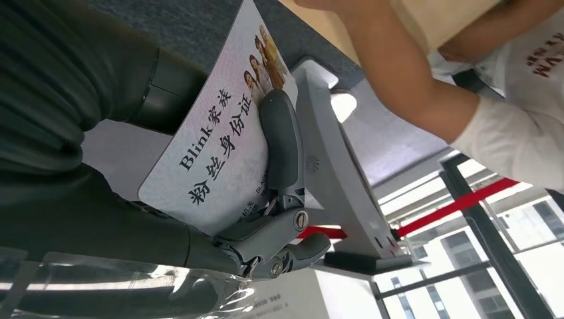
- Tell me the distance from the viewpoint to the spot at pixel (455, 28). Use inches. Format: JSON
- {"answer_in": 18.6}
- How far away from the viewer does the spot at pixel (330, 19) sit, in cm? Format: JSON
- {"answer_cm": 43.3}
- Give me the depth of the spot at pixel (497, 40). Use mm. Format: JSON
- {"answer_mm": 554}
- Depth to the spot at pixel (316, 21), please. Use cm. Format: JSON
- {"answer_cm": 42.9}
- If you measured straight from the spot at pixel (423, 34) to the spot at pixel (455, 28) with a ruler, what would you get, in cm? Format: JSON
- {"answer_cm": 5.6}
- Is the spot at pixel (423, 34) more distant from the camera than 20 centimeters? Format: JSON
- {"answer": true}
